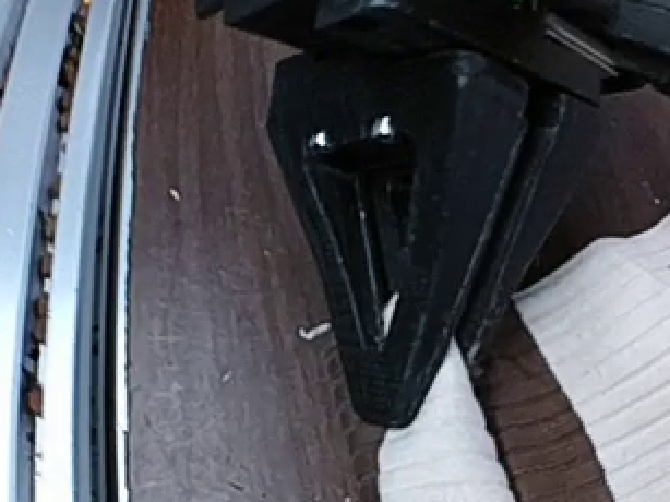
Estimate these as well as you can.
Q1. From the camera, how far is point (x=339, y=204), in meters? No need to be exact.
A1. 0.17

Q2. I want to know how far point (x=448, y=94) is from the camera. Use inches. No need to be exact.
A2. 5

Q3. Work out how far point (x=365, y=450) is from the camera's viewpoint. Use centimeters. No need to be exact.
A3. 18

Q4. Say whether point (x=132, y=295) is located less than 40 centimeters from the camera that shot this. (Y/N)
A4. Y

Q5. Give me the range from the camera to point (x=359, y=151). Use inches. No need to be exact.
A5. 6

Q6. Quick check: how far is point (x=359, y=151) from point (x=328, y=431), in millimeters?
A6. 69

